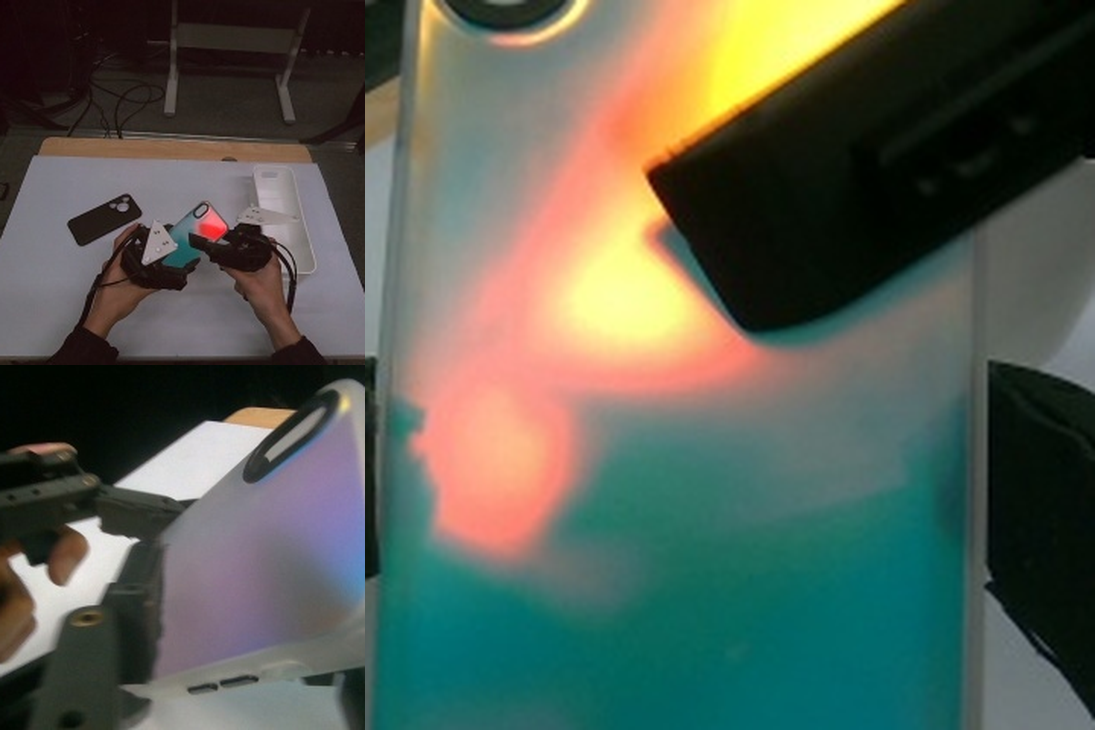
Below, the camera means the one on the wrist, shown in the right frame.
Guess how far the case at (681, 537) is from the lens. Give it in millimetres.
82 mm, roughly.
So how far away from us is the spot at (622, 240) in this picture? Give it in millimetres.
Looks like 83 mm.
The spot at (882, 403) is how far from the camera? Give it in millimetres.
Depth: 86 mm.
